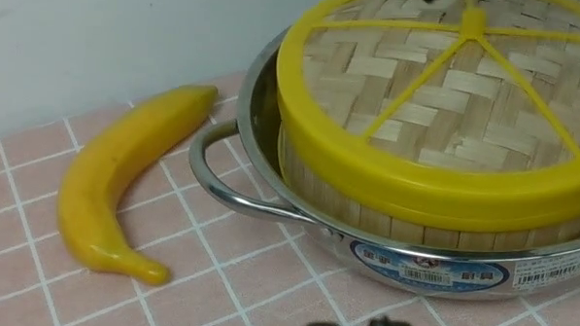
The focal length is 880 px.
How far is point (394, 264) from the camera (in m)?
0.44
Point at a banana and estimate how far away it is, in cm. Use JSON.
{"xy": [124, 150], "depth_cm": 56.2}
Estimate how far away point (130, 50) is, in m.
0.63
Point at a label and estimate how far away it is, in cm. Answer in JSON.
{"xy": [448, 276], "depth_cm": 43.7}
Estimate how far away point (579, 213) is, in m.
0.43
